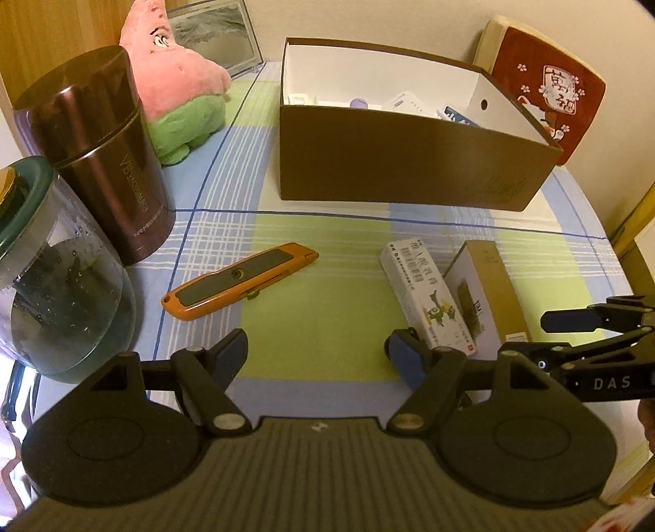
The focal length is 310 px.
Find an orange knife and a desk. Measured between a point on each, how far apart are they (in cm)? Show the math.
Orange knife: at (240, 280), depth ≈ 25.5 cm
Desk: at (327, 228), depth ≈ 32.0 cm
Gap across the image ≈ 9.2 cm
Depth gap = 32.0 − 25.5 = 6.5 cm
Straight-line distance = √(gap across the image² + depth gap²) = √(9.2² + 6.5²) = 11.3 cm
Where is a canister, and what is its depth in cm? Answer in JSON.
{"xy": [102, 147], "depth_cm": 17.1}
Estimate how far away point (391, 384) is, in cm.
23.1
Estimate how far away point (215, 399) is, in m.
0.068
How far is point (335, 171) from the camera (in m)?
0.303
